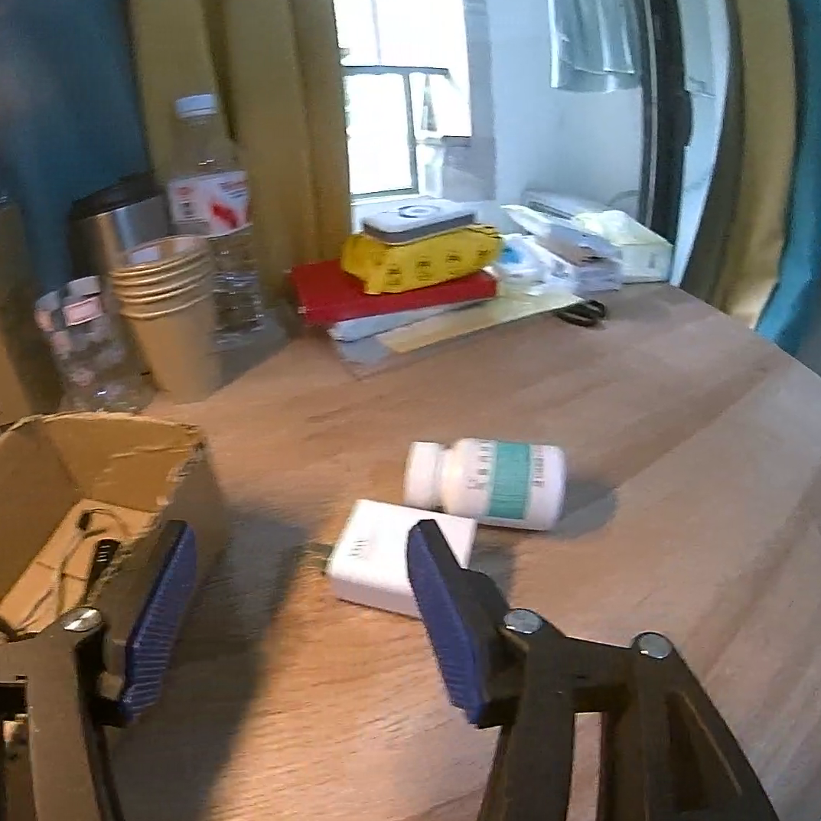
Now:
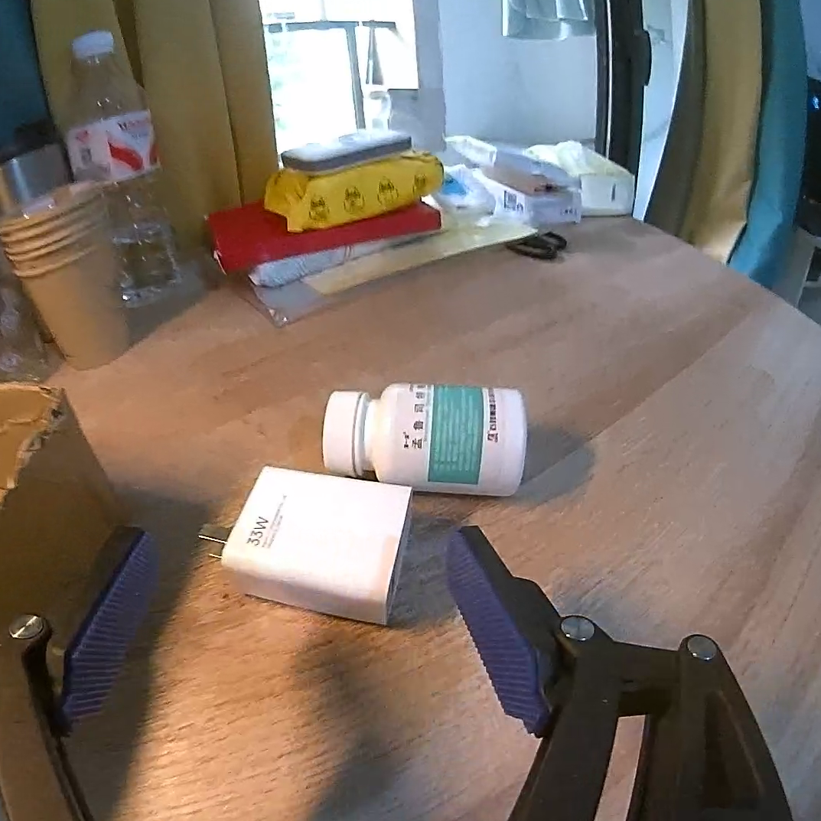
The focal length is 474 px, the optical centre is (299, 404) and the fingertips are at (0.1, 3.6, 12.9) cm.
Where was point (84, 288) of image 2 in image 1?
[189, 333]
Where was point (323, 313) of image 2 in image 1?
[396, 369]
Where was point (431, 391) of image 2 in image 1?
[493, 445]
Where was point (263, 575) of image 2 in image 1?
[359, 583]
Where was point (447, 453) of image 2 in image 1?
[502, 494]
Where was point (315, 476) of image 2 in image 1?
[402, 508]
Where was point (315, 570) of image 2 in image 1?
[403, 578]
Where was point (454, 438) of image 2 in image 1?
[508, 483]
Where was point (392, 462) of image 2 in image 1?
[460, 500]
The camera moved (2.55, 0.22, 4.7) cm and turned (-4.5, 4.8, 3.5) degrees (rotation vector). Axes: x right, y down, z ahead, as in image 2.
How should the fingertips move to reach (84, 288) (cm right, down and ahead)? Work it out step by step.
Same point in image 1: (189, 333)
Lens distortion: too large to triangulate
Depth ~ 26.8 cm
Right of the camera ~ -13.5 cm
Down from the camera ~ -7.2 cm
From the fingertips = (right, down, depth) - fingertips = (-13.5, -7.2, 26.8) - (0.1, 3.6, 12.9) = (-13.6, -10.8, 13.9) cm
Would closing now pinch that exact spot? no
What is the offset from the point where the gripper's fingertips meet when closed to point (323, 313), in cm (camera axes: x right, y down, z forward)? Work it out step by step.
Same point in image 1: (396, 369)
Lens distortion: small
Corrected for the turn = (396, 369) rotated by (4.5, -4.8, -3.5) degrees = (353, 327)
Shift in x = 353 - 323 = 30 px
Pixels from centre = 353 - 299 = 54 px
Depth = (focal length * move right - pixels from centre * move ahead) / shift = (474 * 2.55 - 54 * 4.7) / 30 = (1208.7 - 253.8) / 30 = 954.9 / 30 = 31.8 cm
Right of the camera = (x - centre x) * depth / focal length = (323 - 299) * 31.8 / 474 = 1.6 cm
Down from the camera = (y - centre y) * depth / focal length = (313 - 404) * 31.8 / 474 = -6.1 cm
From the fingertips = (right, down, depth) - fingertips = (1.6, -6.1, 31.8) - (0.1, 3.6, 12.9) = (1.5, -9.7, 18.9) cm
Would closing now pinch that exact spot? no
